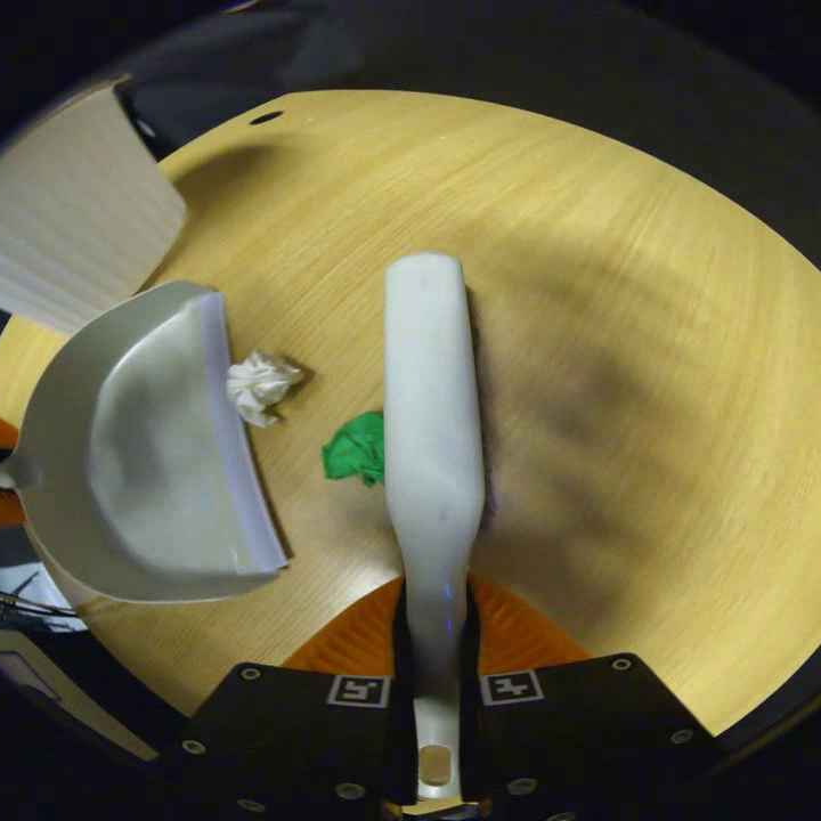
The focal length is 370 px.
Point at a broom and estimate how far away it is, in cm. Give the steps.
Position in the image: (432, 399)
Edge pixels: (393, 528), (479, 526)
Apparent size = sqrt((479 - 393)**2 + (528 - 526)**2) = 86 px
Physical size ~ 2.7 cm
Distance from the camera = focal length * physical size / apparent size = 370 * 2.7 / 86 = 11.6 cm
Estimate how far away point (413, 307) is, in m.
0.127
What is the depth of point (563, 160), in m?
0.206
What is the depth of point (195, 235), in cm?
24.6
